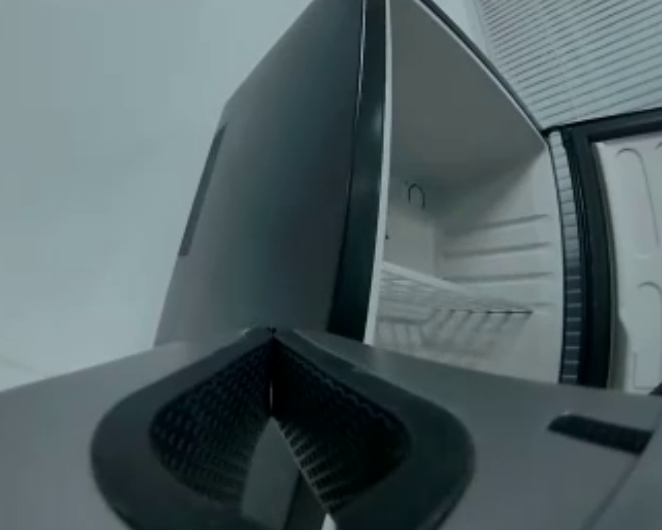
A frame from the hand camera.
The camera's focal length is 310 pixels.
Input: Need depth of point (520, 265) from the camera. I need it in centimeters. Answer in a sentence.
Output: Point (520, 265) lies at roughly 43.8 cm from the camera.
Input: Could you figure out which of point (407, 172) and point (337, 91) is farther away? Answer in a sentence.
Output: Comparing how far point (407, 172) and point (337, 91) are from the camera, the farther is point (407, 172).
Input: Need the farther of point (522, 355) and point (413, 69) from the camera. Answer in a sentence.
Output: For point (522, 355) versus point (413, 69), the deeper object is point (522, 355).
